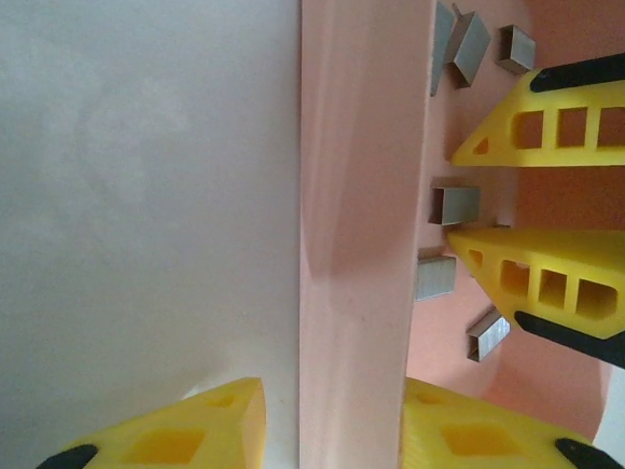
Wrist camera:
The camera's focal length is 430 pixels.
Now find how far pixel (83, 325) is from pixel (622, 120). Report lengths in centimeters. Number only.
13.9
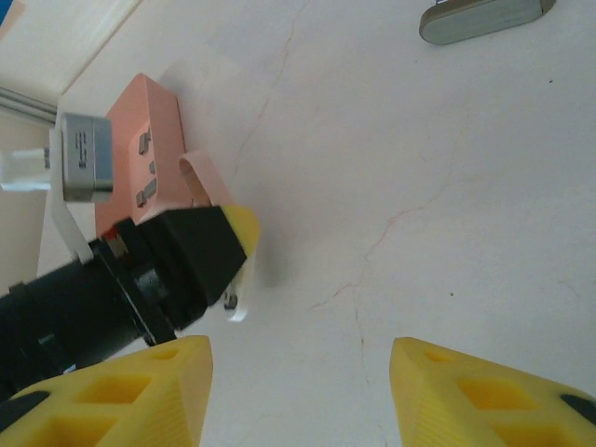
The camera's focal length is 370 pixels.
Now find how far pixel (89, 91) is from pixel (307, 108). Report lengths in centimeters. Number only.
54.4
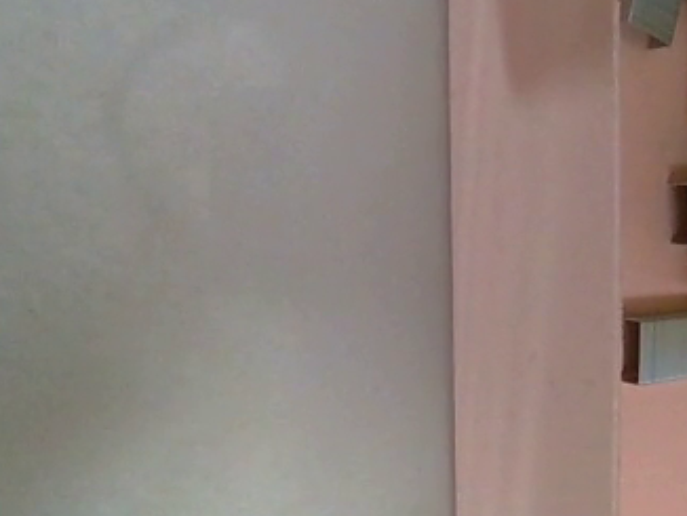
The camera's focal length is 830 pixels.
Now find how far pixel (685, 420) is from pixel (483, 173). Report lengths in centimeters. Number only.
8.2
